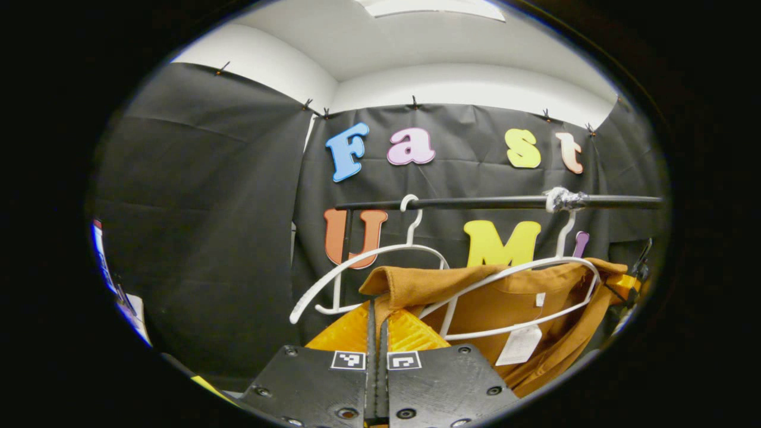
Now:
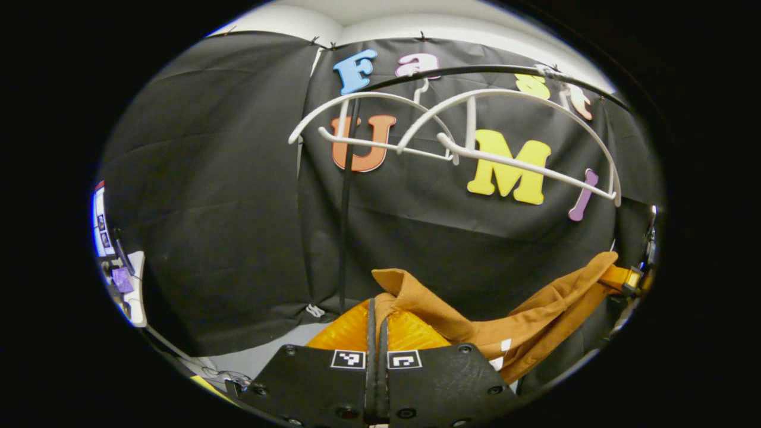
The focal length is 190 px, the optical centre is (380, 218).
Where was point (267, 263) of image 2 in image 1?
[260, 340]
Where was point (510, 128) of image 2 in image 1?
[500, 214]
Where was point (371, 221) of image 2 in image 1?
hidden
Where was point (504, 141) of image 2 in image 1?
[494, 229]
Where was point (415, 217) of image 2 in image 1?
hidden
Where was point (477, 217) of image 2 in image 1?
hidden
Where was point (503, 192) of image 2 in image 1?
hidden
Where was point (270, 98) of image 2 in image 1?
[264, 178]
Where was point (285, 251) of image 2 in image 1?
[279, 330]
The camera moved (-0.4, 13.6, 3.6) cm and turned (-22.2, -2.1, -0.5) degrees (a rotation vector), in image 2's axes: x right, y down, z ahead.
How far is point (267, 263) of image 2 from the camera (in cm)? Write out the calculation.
Match in image 1: (260, 340)
Lens distortion: too large to triangulate
Estimated depth ≈ 79.6 cm
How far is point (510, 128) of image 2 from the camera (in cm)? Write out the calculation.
Match in image 1: (500, 214)
Lens distortion: too large to triangulate
Estimated depth ≈ 52.7 cm
